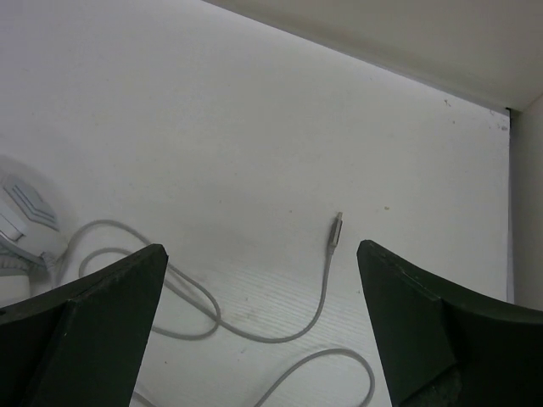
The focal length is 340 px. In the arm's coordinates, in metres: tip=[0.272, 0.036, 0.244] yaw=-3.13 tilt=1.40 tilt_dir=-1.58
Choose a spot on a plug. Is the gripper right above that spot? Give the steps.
Plug: pixel (337, 229)
Going straight down, the gripper lands at: (237, 334)
Gap right in the picture ≈ 0.113 m
Gap up in the picture ≈ 0.120 m
Picture right, in the arm's axes = (cos(yaw), sin(yaw)) = (cos(-3.13), sin(-3.13)) = (-1.000, -0.012)
Picture up, in the arm's axes = (-sin(yaw), cos(yaw)) = (0.012, -1.000)
Move = gap right × picture right + gap up × picture up = 0.113 × (-1.000, -0.012) + 0.120 × (0.012, -1.000) = (-0.112, -0.121) m
Goal = tip + move = (0.272, 0.036) + (-0.112, -0.121) = (0.160, -0.085) m
Distance to move = √((-0.112)² + (-0.121)²) = 0.165 m
Lined up (within 0.02 m)? 0.165 ≥ 0.02, so no
